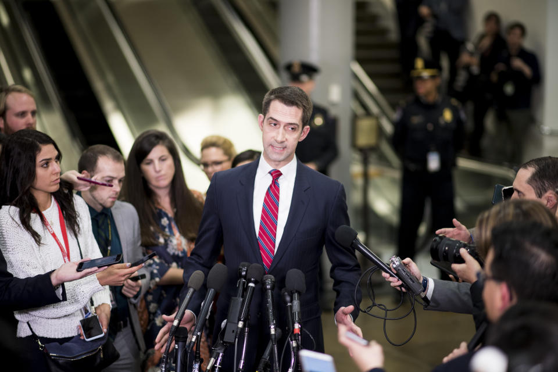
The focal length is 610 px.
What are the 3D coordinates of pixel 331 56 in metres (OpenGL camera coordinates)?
(0.62, 1.56, -7.27)

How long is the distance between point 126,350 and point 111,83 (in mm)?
6589

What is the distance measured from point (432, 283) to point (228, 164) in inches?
73.9

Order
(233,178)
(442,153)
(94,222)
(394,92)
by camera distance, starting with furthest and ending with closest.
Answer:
(394,92)
(442,153)
(94,222)
(233,178)

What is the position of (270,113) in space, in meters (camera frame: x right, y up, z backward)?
(-0.04, 0.33, -2.72)

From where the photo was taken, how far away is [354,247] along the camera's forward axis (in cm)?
239

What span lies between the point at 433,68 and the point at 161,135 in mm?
3852

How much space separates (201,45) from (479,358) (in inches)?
367

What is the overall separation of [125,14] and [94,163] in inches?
313

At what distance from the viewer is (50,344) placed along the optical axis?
2.69m

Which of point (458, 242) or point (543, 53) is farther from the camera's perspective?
point (543, 53)

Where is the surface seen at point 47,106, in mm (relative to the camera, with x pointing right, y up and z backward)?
(-3102, 1070, -8125)

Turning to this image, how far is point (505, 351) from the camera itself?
1.50 m

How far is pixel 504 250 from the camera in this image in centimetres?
177

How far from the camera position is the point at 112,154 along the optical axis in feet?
11.2

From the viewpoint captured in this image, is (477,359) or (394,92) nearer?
(477,359)

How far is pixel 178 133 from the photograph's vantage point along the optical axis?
8.30 m

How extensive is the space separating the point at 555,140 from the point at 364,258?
2869 millimetres

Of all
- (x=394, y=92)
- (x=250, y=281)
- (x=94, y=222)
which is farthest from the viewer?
(x=394, y=92)

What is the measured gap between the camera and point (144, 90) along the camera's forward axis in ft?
29.0

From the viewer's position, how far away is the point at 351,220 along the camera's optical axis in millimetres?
7910

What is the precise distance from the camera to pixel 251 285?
2.12 m
